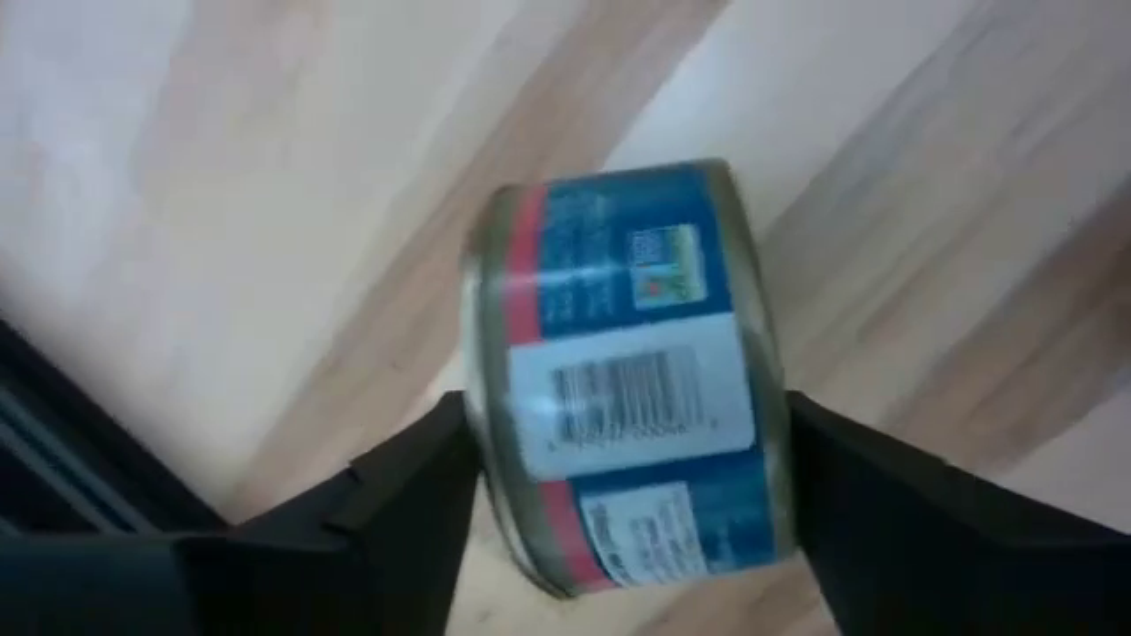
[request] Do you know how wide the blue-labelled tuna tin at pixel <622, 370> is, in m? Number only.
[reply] 0.044
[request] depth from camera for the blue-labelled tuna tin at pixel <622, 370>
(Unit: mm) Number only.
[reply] 79
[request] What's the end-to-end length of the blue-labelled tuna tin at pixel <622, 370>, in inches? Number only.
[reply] 2.6
